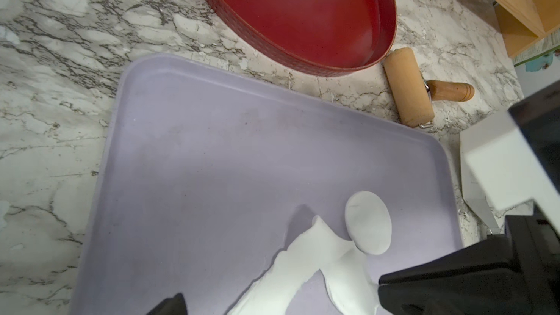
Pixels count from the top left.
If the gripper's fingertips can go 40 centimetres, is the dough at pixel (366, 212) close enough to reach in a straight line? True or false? True
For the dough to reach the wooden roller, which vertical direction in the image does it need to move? up
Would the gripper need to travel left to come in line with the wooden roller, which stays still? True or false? False
